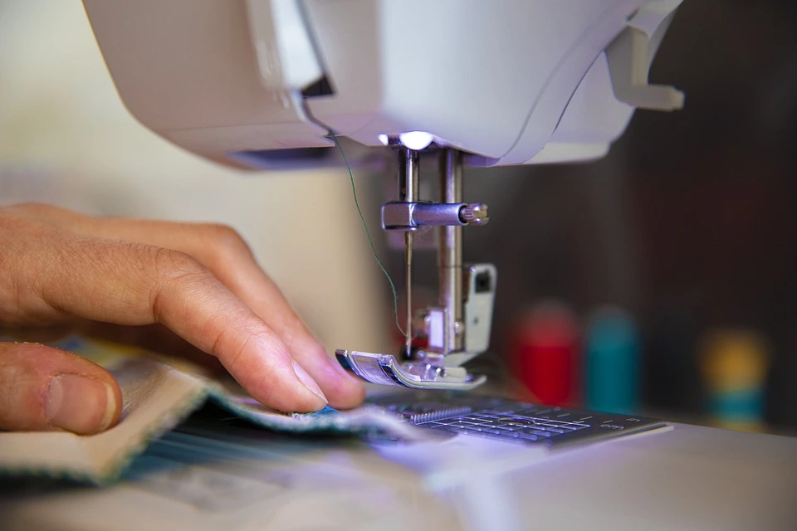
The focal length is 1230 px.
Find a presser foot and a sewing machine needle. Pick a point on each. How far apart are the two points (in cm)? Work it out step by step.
Presser foot: at (406, 372), depth ≈ 26.9 cm
Sewing machine needle: at (409, 290), depth ≈ 28.2 cm
Offset in the image plane ≈ 1.8 cm
Depth offset = 28.2 - 26.9 = 1.3 cm
Straight-line distance = √(offset in the image plane² + depth offset²) = √(1.8² + 1.3²) = 2.2 cm
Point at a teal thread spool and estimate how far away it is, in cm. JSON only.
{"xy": [612, 362], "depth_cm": 54.3}
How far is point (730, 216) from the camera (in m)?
0.52
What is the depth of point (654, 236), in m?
0.55
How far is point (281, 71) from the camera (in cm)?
25.2
